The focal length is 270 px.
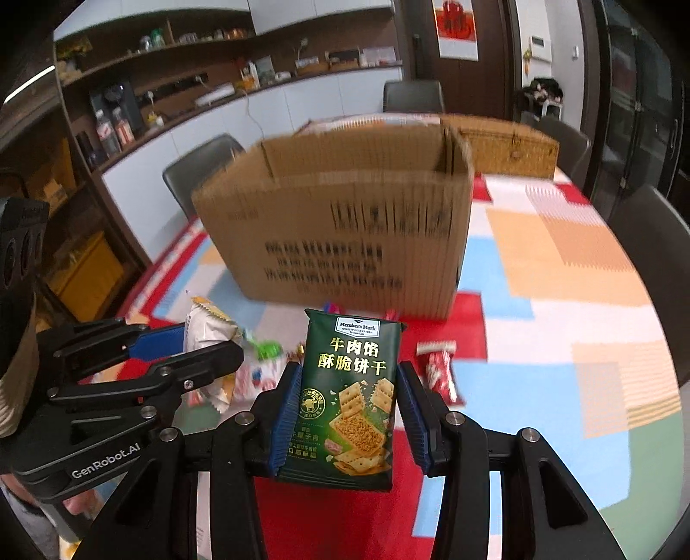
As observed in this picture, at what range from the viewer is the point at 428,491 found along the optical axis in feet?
0.50

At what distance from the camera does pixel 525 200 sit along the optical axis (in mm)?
371

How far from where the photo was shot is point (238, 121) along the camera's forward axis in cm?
117.5

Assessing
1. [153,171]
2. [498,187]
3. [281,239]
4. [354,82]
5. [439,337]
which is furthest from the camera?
[354,82]

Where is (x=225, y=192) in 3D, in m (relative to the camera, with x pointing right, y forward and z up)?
(-0.098, 0.182, 0.082)

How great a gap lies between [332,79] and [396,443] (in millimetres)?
2064

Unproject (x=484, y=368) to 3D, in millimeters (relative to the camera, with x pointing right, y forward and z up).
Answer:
(120, 209, -64)

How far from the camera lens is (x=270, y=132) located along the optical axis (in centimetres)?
147.6

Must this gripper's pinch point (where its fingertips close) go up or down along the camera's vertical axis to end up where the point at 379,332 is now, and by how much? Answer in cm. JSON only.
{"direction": "up", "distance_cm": 2.0}

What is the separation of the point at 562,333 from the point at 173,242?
65.2cm

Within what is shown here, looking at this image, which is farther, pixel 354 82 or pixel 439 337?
pixel 354 82

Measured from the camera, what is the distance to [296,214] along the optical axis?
18.5cm

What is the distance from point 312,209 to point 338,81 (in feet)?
6.29

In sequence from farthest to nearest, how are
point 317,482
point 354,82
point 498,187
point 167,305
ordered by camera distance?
1. point 354,82
2. point 498,187
3. point 167,305
4. point 317,482

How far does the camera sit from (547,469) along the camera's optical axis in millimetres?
48

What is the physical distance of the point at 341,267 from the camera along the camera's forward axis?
22.0 cm

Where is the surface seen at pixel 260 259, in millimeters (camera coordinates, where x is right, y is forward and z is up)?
(-82, 236, 35)

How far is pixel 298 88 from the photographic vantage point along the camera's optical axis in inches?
58.95

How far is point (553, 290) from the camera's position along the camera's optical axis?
0.806 ft

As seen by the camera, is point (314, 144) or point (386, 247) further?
point (314, 144)

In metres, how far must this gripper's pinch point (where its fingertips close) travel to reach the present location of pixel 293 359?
0.13

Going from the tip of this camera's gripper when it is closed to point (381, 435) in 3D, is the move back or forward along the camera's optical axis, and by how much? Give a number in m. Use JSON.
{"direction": "back", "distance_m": 0.029}

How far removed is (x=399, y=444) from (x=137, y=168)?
3.823 ft

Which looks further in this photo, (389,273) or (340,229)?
(389,273)

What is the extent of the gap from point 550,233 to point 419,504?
38.8 cm

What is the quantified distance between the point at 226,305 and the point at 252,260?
106mm

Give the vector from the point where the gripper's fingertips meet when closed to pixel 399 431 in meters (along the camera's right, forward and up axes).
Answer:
(0.038, 0.060, -0.070)
